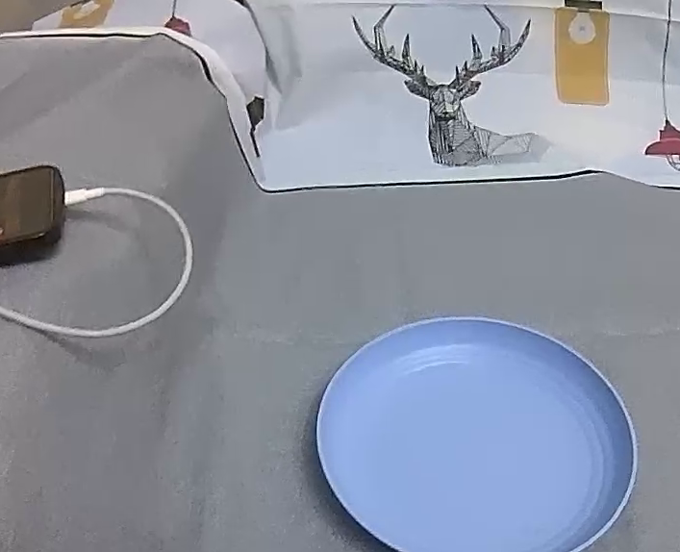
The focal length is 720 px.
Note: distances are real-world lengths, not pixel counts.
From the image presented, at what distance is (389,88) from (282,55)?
0.117 m

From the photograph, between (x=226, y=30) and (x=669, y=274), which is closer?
(x=669, y=274)

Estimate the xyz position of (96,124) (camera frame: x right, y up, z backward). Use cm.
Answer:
(-16.3, 10.6, -45.8)

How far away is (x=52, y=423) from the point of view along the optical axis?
0.314 meters

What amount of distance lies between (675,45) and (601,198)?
9.18 inches

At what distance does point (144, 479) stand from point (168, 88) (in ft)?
1.014

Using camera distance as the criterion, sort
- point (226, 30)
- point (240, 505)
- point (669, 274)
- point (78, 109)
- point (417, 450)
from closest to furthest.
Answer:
1. point (240, 505)
2. point (417, 450)
3. point (78, 109)
4. point (669, 274)
5. point (226, 30)

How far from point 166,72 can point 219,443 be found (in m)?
0.295

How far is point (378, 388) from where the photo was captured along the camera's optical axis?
465 mm

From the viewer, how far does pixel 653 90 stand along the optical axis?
2.412ft

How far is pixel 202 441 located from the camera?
41.5 cm

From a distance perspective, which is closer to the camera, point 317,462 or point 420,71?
point 317,462

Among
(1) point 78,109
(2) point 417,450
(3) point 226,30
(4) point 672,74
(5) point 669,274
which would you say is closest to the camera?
(2) point 417,450

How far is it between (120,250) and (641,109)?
0.596 m

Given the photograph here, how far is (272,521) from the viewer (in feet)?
1.292

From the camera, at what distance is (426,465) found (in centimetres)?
42.2

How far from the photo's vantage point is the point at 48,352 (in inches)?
12.96

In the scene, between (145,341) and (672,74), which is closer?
(145,341)

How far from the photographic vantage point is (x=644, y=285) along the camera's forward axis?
555mm

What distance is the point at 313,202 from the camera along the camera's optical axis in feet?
2.150

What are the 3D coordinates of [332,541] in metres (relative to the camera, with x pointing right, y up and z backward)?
(-0.005, -0.150, -0.385)

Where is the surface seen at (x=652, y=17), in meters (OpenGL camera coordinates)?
(0.337, 0.295, -0.698)

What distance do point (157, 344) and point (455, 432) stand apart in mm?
193
